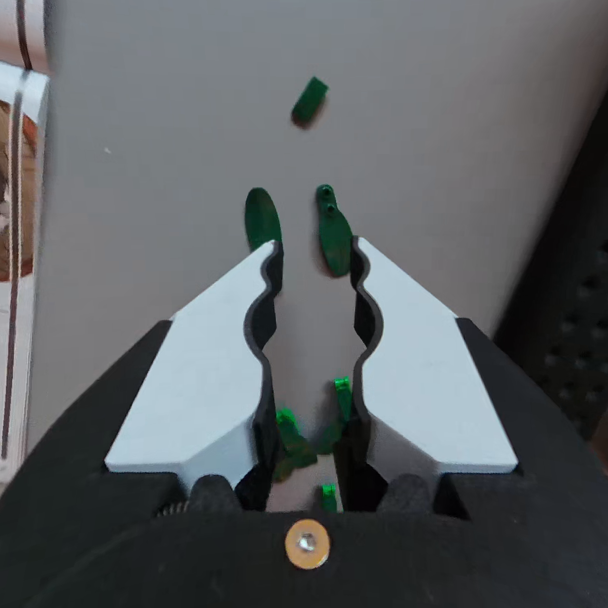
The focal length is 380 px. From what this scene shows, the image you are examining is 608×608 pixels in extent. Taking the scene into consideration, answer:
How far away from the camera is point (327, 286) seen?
0.645ft

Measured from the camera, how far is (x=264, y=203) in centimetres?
17.1

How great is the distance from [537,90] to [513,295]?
0.11 meters

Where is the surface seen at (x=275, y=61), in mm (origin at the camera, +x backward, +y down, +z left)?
(-149, -100, 11)

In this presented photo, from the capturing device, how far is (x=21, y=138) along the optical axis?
14.0 centimetres

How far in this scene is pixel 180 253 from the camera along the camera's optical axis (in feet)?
0.57

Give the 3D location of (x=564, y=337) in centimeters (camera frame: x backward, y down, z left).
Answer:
(-21.5, 1.7, -15.1)

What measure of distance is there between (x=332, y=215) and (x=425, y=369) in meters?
0.11

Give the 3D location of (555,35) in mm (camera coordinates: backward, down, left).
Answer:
(-163, -126, -117)

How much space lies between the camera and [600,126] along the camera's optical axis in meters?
0.18

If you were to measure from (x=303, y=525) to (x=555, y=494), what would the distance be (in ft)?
0.13

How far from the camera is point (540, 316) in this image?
210 mm

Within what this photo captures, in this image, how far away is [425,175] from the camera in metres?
0.18

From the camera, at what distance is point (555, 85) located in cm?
17.3

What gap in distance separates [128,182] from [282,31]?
0.09 metres

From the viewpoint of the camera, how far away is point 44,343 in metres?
0.18
